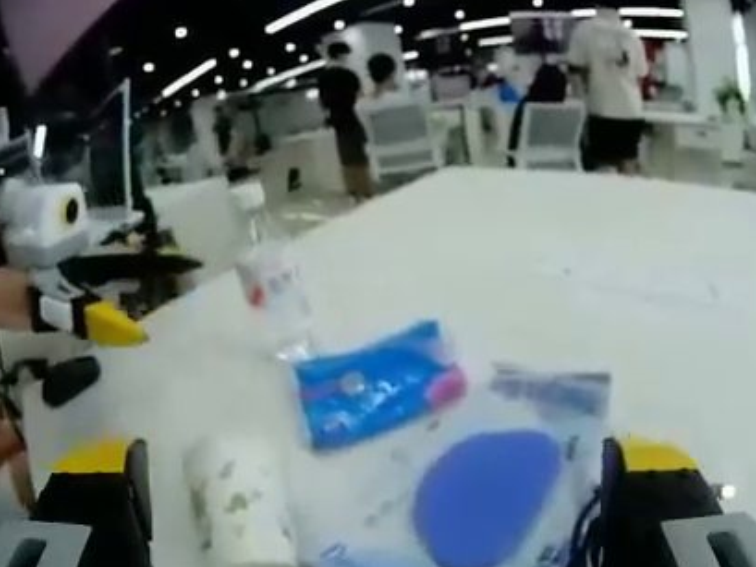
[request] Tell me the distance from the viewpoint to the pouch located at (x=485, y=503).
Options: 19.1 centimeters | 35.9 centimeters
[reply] 19.1 centimeters
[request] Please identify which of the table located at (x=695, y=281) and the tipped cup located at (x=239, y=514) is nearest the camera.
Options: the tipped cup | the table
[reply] the tipped cup
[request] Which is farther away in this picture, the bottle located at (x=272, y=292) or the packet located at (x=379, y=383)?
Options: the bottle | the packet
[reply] the bottle
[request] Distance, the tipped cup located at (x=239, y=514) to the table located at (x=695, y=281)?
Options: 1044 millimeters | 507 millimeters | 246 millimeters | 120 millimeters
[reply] 507 millimeters
